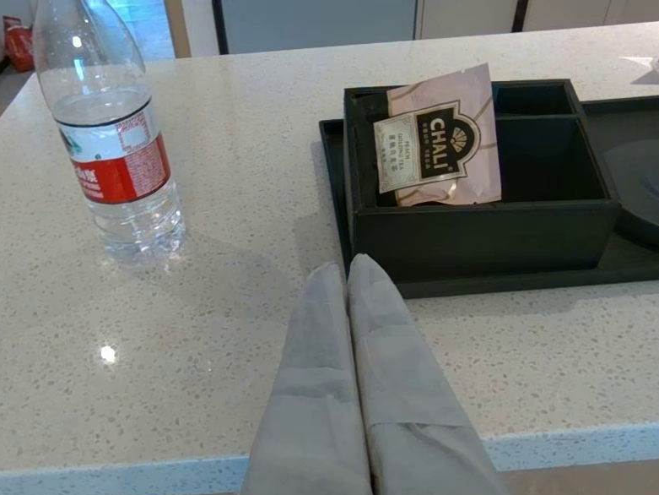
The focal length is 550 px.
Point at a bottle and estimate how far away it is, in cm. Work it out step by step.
Position in the image: (89, 64)
Edge pixels: (62, 138), (154, 114)
Apparent size = sqrt((154 - 62)^2 + (138 - 114)^2) = 95 px
Actual size: about 5.8 cm
Distance = focal length * actual size / apparent size = 550 * 5.8 / 95 = 33.6 cm
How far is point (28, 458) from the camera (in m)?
0.31
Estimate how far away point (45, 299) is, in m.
0.40
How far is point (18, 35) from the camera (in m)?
3.02
